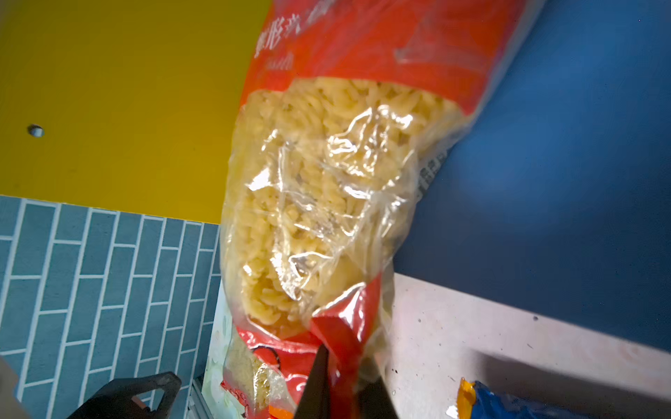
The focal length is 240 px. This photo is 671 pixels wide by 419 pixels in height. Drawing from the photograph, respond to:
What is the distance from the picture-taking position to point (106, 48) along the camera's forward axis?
148 mm

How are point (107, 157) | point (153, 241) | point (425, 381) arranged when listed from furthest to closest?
point (153, 241)
point (425, 381)
point (107, 157)

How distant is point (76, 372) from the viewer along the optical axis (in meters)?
0.475

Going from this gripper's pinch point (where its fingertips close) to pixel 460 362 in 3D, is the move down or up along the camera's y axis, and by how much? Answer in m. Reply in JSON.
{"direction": "down", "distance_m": 0.070}

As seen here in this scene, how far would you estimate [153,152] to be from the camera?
170 millimetres

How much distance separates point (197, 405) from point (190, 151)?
0.685 m

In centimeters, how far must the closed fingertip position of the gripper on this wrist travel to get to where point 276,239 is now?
4.9

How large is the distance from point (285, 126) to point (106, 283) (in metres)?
0.641

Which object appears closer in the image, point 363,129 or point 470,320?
point 363,129

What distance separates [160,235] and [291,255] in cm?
61.5

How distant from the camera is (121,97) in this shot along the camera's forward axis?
0.509 ft

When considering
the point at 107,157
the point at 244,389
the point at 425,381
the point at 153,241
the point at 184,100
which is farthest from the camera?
the point at 153,241

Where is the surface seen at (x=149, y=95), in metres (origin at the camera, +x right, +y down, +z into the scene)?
(-0.133, -0.080, 0.164)

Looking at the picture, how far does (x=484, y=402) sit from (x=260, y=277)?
0.181 meters

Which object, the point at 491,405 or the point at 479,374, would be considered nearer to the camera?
the point at 491,405

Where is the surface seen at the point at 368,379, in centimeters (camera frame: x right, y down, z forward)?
(0.8, 4.3, 6.8)

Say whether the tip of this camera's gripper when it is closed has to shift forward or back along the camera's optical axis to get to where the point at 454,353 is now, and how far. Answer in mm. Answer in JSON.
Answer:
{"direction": "forward", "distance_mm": 122}

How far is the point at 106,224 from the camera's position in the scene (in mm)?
489

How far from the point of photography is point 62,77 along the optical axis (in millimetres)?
137

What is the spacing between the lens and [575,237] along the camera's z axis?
166 mm

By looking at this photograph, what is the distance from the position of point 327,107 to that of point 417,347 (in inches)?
9.31

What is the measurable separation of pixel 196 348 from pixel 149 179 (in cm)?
63.8

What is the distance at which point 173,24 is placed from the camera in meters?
0.170

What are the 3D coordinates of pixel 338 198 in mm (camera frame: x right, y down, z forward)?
(-1, -7, 86)

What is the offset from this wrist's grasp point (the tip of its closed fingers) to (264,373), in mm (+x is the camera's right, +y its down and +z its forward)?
(-109, 158, 246)

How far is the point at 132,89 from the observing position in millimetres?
158
